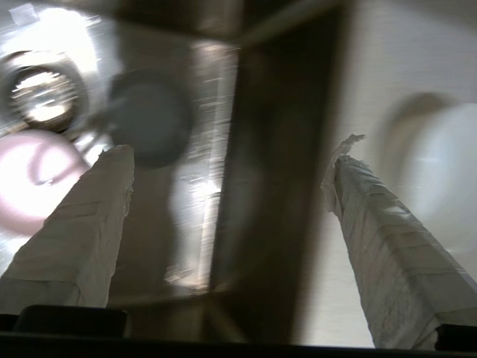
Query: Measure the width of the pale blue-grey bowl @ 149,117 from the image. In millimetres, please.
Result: 110 mm
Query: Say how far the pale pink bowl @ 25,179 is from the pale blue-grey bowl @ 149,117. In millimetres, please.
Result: 164 mm
